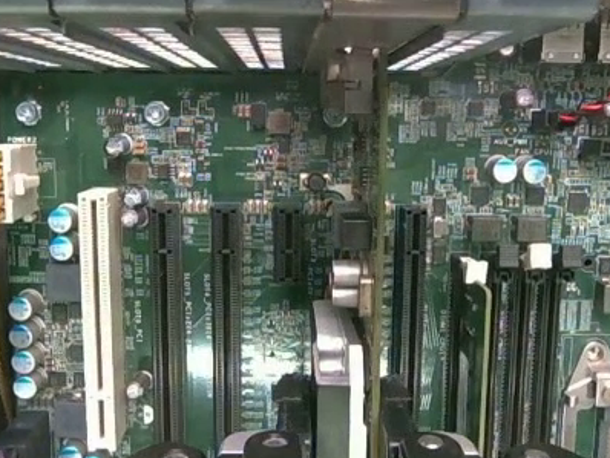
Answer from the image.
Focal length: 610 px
Give the depth of the green motherboard @ (232,147) relative to the camera. Answer in millimetres. A rough figure will do.
=> The distance from the camera to the green motherboard @ (232,147) is 199 mm.
Measure how much further back pixel (97,389) is relative to pixel (439,32). Answer in millimetres. A rough figure will do.
=> Depth-wise, pixel (97,389) exceeds pixel (439,32) by 92 mm.
What's the range from the camera to pixel (11,129) (millimetres)? A rough figure will do.
=> The camera is separated from pixel (11,129) by 197 mm.
how far away is the gpu @ (337,411) from the camera in this shot
Answer in millimetres. A rough figure will do.
=> The depth of the gpu @ (337,411) is 136 mm.
Of pixel (409,160) and pixel (40,11), which one is farther from the camera?
=> Of pixel (40,11) and pixel (409,160), the more distant from the viewpoint is pixel (409,160).
what is distance of pixel (457,333) to the camera
Answer in millimetres. A rough figure will do.
=> Relative to the camera, pixel (457,333) sits at a depth of 206 mm.
